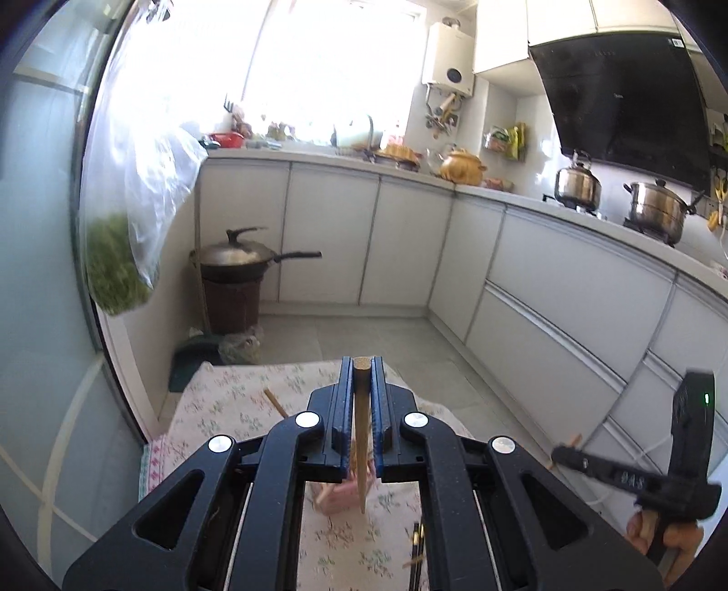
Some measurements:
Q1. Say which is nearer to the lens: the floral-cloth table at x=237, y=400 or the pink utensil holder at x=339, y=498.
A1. pink utensil holder

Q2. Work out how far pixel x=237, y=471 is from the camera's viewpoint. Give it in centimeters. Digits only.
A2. 6.3

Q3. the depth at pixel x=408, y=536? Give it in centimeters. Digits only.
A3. 29.9

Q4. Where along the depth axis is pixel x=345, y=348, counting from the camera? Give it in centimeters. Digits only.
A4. 122.3

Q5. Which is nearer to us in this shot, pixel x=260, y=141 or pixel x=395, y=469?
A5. pixel x=395, y=469

